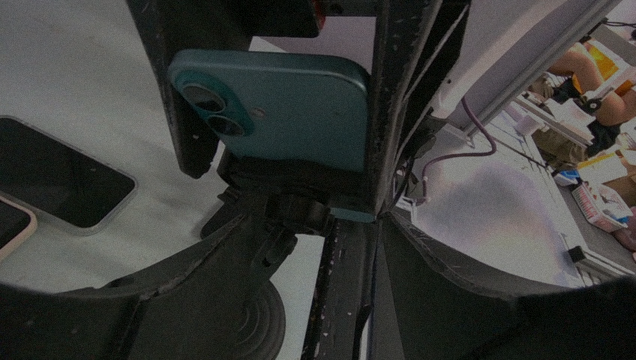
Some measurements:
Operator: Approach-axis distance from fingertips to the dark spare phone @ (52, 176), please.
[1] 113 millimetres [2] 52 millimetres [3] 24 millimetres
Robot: [1]
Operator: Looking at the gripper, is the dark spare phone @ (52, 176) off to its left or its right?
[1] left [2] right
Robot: [1]
